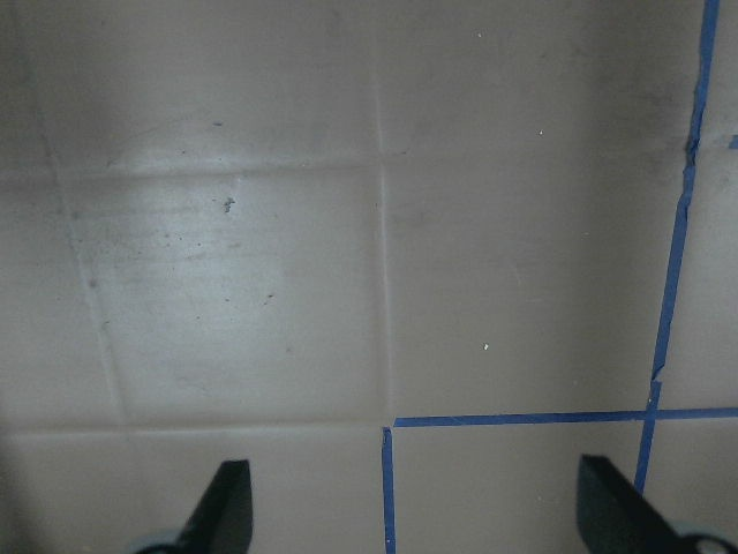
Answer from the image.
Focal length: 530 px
Find the distance between the surface at (7, 493) and the camera. Roughly is fine. 0.53 m.
Could you estimate how far the surface at (607, 209) is from the camera? Roughly is fine. 0.42 m.
how far between the surface at (718, 255) and the surface at (421, 226)
Roughly is fine. 0.24 m.
The surface at (718, 255) is how far from the camera? Roughly is fine. 0.43 m.
I want to know how far the surface at (694, 311) is from the camera. Roughly is fine. 0.45 m.
